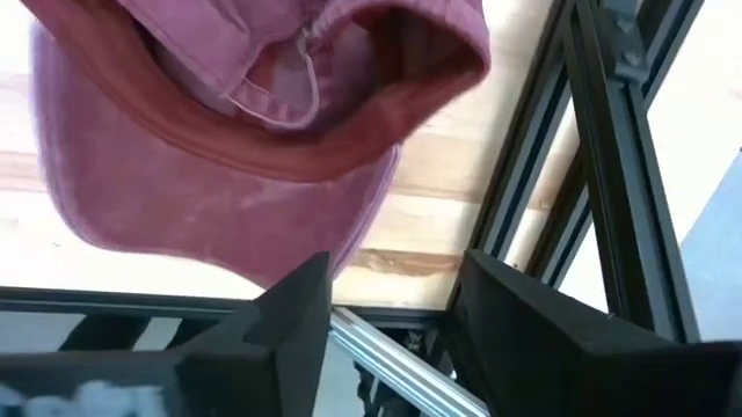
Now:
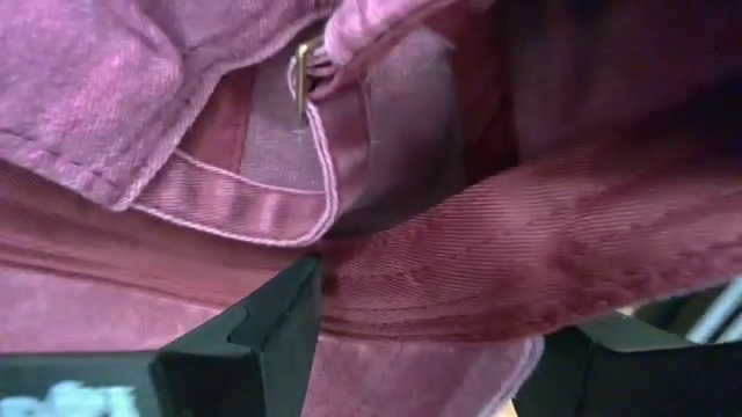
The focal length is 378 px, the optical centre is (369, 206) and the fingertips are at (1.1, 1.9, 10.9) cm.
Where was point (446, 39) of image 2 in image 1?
[366, 30]
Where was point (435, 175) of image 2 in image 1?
[364, 95]
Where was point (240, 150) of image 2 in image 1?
[272, 81]
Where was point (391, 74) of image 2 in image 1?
[343, 47]
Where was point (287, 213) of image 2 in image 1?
[293, 112]
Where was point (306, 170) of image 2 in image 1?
[302, 93]
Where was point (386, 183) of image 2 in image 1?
[340, 98]
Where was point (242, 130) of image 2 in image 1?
[272, 72]
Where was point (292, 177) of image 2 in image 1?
[293, 93]
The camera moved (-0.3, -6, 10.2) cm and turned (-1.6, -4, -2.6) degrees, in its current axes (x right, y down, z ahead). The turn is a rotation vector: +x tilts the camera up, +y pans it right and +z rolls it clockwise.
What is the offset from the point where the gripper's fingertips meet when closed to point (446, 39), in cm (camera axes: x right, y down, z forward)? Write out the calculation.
In image 1: (366, 30)
Lens distortion: small
With the camera's turn undone = (366, 30) rotated by (1.6, 4, 2.6) degrees = (401, 17)
Shift in x = 401 − 446 = -45 px
Pixels from centre = 401 − 369 = 32 px
Depth = (focal length × move right − pixels from centre × move ahead) ÷ shift = (378 × (-0.3) − 32 × 10.2) ÷ (-45) = (-113.4 − 326.4) ÷ (-45) = -439.8 ÷ (-45) = 9.8 cm
Right of the camera = (x − centre x) × depth ÷ focal length = (446 − 369) × 9.8 ÷ 378 = 2.0 cm
Down from the camera = (y − centre y) × depth ÷ focal length = (39 − 206) × 9.8 ÷ 378 = -4.3 cm
From the fingertips = (right, down, depth) − fingertips = (2.0, -4.3, 9.8) − (1.1, 1.9, 10.9) = (0.9, -6.2, -1.1) cm
Between the fingers? no
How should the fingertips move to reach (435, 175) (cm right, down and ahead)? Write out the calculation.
In image 1: (364, 95)
Lens distortion: small
With the camera's turn undone = (364, 95) rotated by (1.6, 4, 2.6) degrees = (396, 84)
Shift in y = 84 − 175 = -91 px
Pixels from centre = 84 − 206 = -122 px
Depth = (focal length × move down − pixels from centre × move ahead) ÷ shift = (378 × (-6) − (-122) × 10.2) ÷ (-91) = (-2268 − (-1244.4)) ÷ (-91) = -1023.6 ÷ (-91) = 11.2 cm
Right of the camera = (x − centre x) × depth ÷ focal length = (435 − 369) × 11.2 ÷ 378 = 2.0 cm
Down from the camera = (y − centre y) × depth ÷ focal length = (175 − 206) × 11.2 ÷ 378 = -0.9 cm
From the fingertips = (right, down, depth) − fingertips = (2.0, -0.9, 11.2) − (1.1, 1.9, 10.9) = (0.9, -2.8, 0.3) cm
Between the fingers? no
